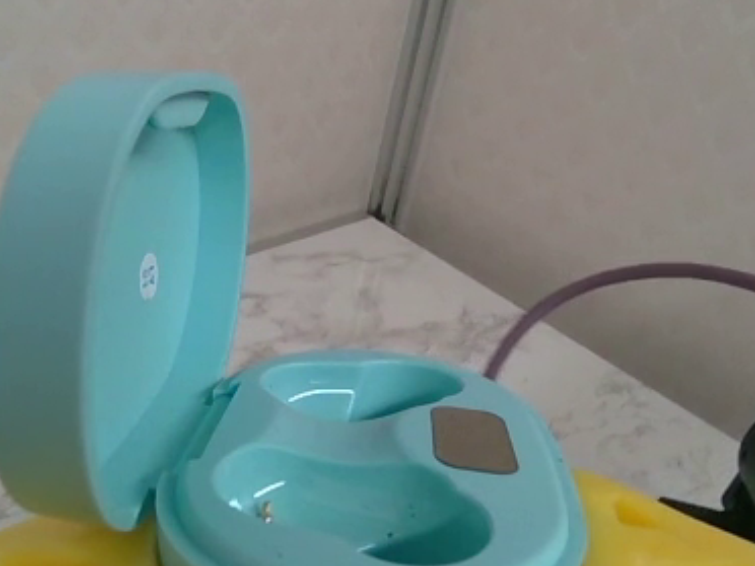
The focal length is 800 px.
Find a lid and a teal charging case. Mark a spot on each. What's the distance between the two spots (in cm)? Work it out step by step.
Lid: at (86, 349), depth ≈ 6.5 cm
Teal charging case: at (370, 518), depth ≈ 8.1 cm
Difference in the image plane ≈ 3.0 cm
Depth difference = 8.1 − 6.5 = 1.6 cm
Distance = √(difference in the image plane² + depth difference²) = √(3.0² + 1.6²) = 3.4 cm
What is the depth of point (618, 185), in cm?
80.6
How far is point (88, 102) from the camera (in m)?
0.07
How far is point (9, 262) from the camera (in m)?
0.06
